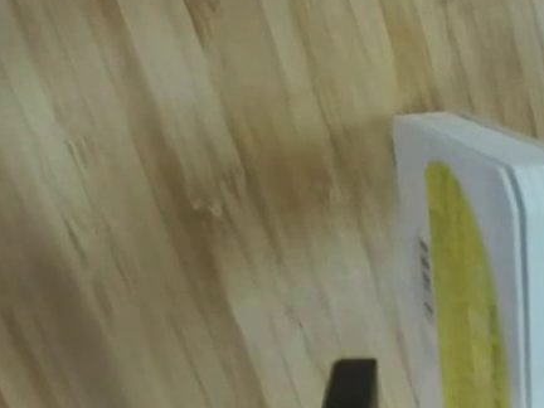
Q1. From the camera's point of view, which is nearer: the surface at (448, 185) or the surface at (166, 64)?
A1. the surface at (448, 185)

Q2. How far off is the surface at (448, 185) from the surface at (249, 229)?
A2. 7.7cm

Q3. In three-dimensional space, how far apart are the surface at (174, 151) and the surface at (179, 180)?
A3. 0.8cm

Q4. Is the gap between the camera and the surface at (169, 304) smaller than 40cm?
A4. yes

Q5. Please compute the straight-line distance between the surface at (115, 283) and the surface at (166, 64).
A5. 5.8cm

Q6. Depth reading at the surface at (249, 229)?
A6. 25.1cm

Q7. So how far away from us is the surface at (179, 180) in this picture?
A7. 24.8cm

